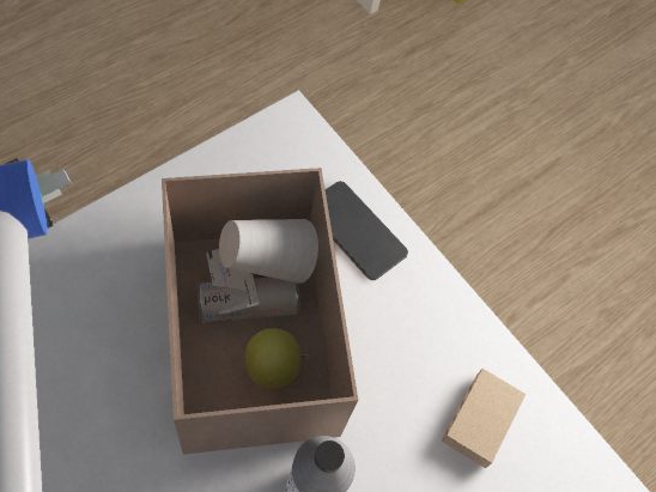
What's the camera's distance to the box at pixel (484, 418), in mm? ~1029mm
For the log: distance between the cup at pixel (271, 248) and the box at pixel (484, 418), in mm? ~348mm
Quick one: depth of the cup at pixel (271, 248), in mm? ~986mm
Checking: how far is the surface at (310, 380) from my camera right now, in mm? ~1056mm
